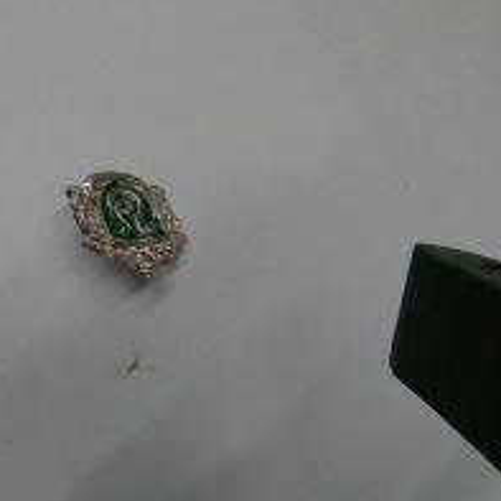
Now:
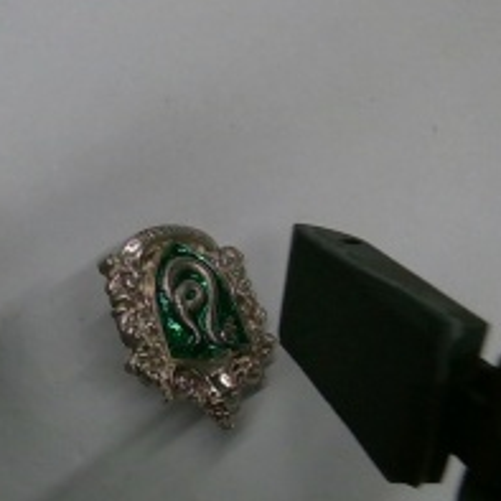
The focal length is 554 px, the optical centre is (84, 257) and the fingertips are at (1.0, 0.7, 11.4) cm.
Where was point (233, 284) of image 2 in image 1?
[155, 204]
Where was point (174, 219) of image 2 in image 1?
[116, 168]
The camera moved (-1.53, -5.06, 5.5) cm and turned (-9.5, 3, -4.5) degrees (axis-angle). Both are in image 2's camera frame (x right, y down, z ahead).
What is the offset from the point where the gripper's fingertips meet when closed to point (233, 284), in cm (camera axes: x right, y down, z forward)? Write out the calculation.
Same point in image 1: (155, 204)
Lens distortion: small
Corrected for the turn = (155, 204) rotated by (9.5, -3, 4.5) degrees = (135, 114)
Parallax in y = 114 − 284 = -170 px
Pixels from centre = 114 − 257 = -143 px
Depth = (focal length × move down − pixels from centre × move ahead) ÷ parallax = (554 × (-5.06) − (-143) × 5.5) ÷ (-170) = (-2803.24 − (-786.5)) ÷ (-170) = -2016.74 ÷ (-170) = 11.9 cm
Right of the camera = (x − centre x) × depth ÷ focal length = (233 − 84) × 11.9 ÷ 554 = 3.2 cm
Down from the camera = (y − centre y) × depth ÷ focal length = (284 − 257) × 11.9 ÷ 554 = 0.6 cm
From the fingertips = (right, down, depth) − fingertips = (3.2, 0.6, 11.9) − (1.0, 0.7, 11.4) = (2.2, -0.1, 0.5) cm
Would the fingertips close on that exact spot? maybe
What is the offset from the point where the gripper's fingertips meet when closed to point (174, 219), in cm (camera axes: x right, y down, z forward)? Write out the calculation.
Same point in image 1: (116, 168)
Lens distortion: small
Corrected for the turn = (116, 168) rotated by (9.5, -3, 4.5) degrees = (99, 72)
Parallax in y = 72 − 219 = -147 px
Pixels from centre = 72 − 257 = -185 px
Depth = (focal length × move down − pixels from centre × move ahead) ÷ parallax = (554 × (-5.06) − (-185) × 5.5) ÷ (-147) = (-2803.24 − (-1017.5)) ÷ (-147) = -1785.74 ÷ (-147) = 12.1 cm
Right of the camera = (x − centre x) × depth ÷ focal length = (174 − 84) × 12.1 ÷ 554 = 2.0 cm
Down from the camera = (y − centre y) × depth ÷ focal length = (219 − 257) × 12.1 ÷ 554 = -0.8 cm
From the fingertips = (right, down, depth) − fingertips = (2.0, -0.8, 12.1) − (1.0, 0.7, 11.4) = (1.0, -1.5, 0.7) cm
Would the fingertips close on that exact spot? maybe
